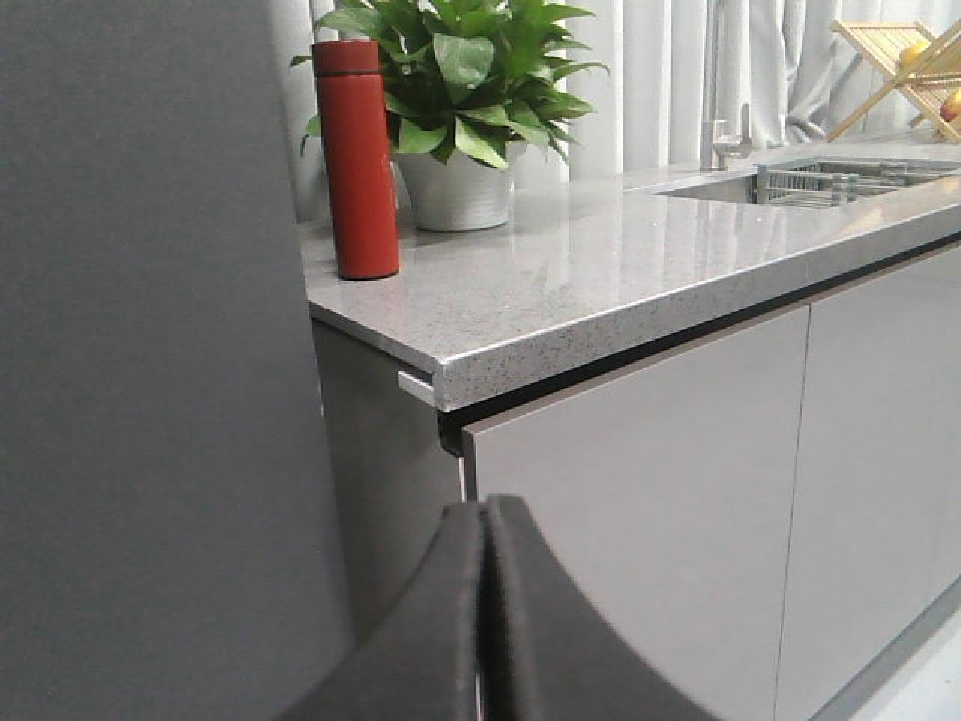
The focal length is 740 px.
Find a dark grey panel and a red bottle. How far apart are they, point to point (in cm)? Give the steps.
Dark grey panel: pixel (149, 374), depth ≈ 47.7 cm
Red bottle: pixel (358, 159), depth ≈ 77.5 cm
Difference across the image ≈ 22.9 cm
Depth difference = 77.5 − 47.7 = 29.8 cm
Distance = √(difference across the image² + depth difference²) = √(22.9² + 29.8²) = 37.6 cm
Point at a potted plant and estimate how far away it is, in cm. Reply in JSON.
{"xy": [451, 90], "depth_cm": 92.0}
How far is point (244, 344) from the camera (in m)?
0.515
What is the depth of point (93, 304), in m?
0.446
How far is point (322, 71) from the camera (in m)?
0.747
